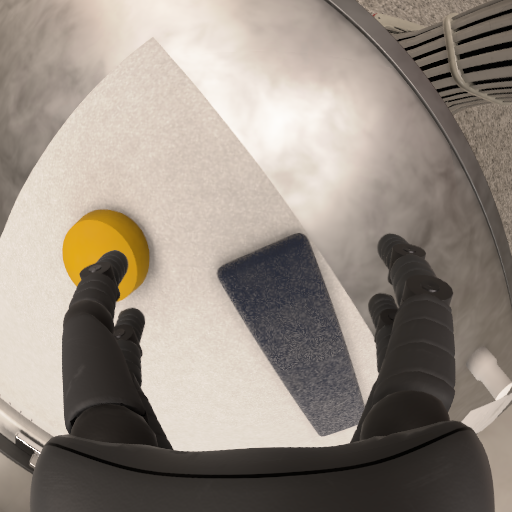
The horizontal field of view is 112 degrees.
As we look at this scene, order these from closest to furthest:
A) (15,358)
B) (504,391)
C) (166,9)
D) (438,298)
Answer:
(438,298) < (166,9) < (504,391) < (15,358)

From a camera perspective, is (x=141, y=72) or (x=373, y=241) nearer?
(x=141, y=72)

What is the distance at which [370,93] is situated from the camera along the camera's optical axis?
248mm

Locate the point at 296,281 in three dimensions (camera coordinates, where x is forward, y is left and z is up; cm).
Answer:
(31.2, -4.9, -3.1)

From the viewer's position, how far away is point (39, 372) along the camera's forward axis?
1.390 ft

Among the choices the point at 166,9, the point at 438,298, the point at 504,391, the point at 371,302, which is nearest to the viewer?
the point at 438,298

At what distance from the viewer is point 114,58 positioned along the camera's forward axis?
21.8cm

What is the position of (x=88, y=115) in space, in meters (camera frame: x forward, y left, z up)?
(0.243, 0.207, 0.173)

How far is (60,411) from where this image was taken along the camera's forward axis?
48.9cm

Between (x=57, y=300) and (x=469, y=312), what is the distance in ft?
2.496

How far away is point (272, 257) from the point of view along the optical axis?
299 mm

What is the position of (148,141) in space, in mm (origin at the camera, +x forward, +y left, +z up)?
(264, 124, 132)

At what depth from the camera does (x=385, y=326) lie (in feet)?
0.372

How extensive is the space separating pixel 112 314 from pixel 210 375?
37.2cm

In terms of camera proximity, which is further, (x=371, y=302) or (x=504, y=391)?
(x=504, y=391)

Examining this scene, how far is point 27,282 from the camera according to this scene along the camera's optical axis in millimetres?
330

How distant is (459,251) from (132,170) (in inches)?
19.36

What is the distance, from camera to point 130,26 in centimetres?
20.2

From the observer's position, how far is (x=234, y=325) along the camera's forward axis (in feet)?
1.203

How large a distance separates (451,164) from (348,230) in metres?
0.190

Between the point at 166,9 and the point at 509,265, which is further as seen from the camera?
the point at 509,265

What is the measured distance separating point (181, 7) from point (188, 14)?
0.051 feet

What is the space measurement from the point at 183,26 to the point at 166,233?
258 millimetres
